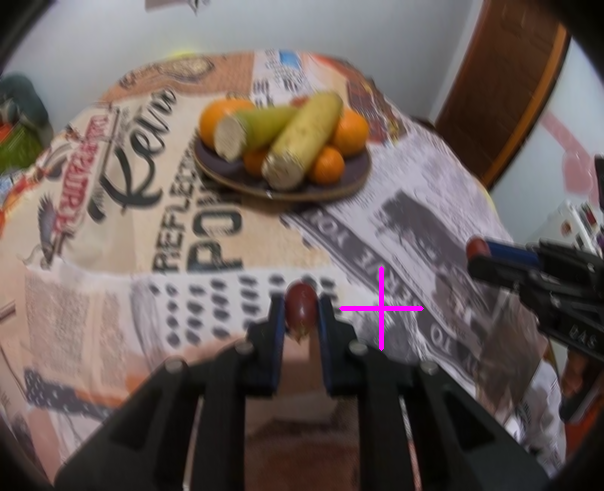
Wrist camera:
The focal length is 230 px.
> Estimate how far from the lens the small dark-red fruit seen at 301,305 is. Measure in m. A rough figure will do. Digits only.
0.12
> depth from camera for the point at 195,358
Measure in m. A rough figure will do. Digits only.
0.11
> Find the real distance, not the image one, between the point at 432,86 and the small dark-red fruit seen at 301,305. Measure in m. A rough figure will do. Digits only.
2.26
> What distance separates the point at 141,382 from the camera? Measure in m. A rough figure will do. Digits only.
0.10
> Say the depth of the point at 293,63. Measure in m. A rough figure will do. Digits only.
0.41
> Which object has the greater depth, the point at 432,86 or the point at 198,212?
point at 432,86
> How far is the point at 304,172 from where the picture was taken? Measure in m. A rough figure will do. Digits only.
0.17
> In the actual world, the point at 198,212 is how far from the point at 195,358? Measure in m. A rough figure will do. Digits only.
0.12
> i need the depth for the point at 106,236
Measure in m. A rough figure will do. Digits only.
0.15
